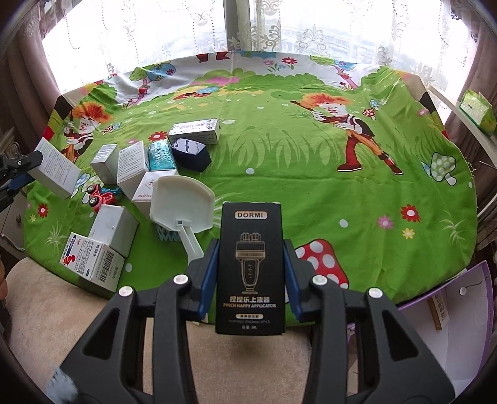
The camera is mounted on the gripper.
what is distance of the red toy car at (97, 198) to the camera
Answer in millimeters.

172 mm or so.

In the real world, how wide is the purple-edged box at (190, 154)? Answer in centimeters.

Close to 3.6 cm.

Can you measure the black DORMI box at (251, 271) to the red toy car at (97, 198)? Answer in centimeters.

Somewhere around 20.0 cm.

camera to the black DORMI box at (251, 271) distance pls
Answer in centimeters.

About 9.8 cm from the camera.

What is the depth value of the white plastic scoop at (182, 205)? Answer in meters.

It's roughly 0.158 m from the lens.

